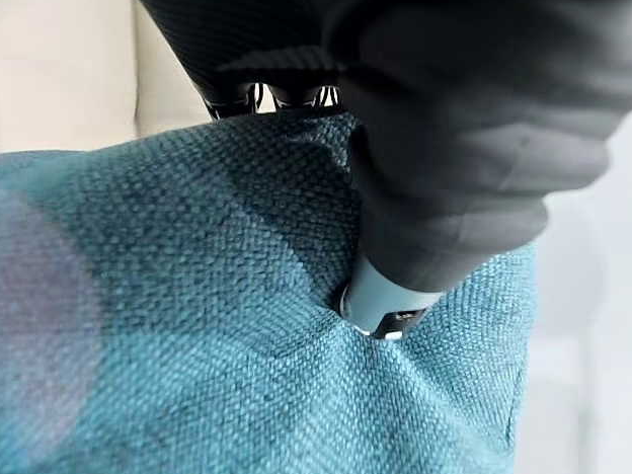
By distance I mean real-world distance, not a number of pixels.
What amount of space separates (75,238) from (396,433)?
0.11m

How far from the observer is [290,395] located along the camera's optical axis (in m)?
0.10

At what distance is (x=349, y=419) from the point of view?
0.10m

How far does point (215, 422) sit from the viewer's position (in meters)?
0.09

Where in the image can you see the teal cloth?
(199, 330)

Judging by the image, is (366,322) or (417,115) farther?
(366,322)

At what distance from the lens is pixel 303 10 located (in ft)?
0.22

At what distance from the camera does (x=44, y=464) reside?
76 mm

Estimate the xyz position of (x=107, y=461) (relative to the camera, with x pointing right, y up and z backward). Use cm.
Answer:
(-5.6, -6.1, -8.4)

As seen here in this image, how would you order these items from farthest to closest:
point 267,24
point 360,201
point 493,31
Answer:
1. point 360,201
2. point 267,24
3. point 493,31

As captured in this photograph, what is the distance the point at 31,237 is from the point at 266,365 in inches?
2.90

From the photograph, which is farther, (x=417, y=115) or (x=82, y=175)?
(x=82, y=175)

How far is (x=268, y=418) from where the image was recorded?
9.7 cm

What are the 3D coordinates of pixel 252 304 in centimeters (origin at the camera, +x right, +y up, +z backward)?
(-1.9, -2.0, -9.4)

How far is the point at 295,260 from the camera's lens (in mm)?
98

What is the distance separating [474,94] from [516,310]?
0.292ft

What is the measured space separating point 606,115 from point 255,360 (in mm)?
100

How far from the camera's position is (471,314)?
0.10m
